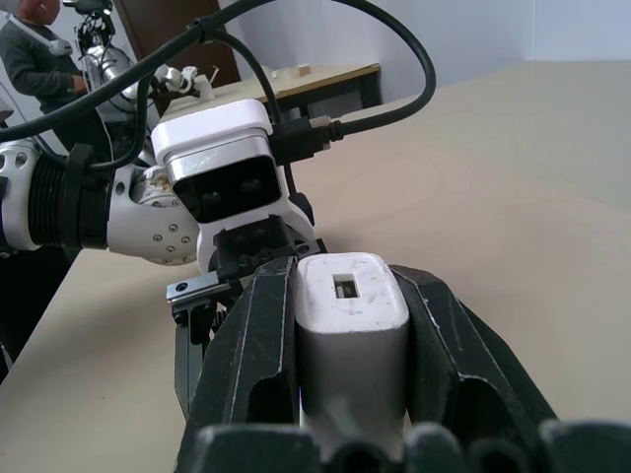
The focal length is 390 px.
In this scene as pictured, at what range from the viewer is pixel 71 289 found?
1.128ft

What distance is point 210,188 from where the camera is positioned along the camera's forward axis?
0.532 ft

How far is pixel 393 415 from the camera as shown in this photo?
7.8cm

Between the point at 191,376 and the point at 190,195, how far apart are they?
0.240 ft

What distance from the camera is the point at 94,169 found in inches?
9.13

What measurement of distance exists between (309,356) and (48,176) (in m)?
0.221

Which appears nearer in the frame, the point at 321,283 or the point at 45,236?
the point at 321,283

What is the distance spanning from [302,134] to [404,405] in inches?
5.21

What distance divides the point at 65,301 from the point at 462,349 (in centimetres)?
35.6

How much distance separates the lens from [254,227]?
0.628 ft

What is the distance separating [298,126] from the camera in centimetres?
18.1

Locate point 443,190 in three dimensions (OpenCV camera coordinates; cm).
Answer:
(12.3, -4.2, 36.4)

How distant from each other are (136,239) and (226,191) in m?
0.107

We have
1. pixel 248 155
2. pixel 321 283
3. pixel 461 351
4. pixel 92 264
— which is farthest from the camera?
pixel 92 264

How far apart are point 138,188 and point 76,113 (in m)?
0.077

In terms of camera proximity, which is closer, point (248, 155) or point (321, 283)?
point (321, 283)

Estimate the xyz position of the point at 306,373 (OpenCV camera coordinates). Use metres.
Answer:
(-0.001, 0.026, 0.074)

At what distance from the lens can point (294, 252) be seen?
0.581ft

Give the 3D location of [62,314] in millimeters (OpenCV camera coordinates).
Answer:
(-199, 63, 309)

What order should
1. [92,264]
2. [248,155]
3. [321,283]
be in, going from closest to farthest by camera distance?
[321,283]
[248,155]
[92,264]

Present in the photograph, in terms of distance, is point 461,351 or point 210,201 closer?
point 461,351

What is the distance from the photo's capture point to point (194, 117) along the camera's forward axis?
0.162 metres

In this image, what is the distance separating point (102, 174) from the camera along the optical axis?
0.232 metres
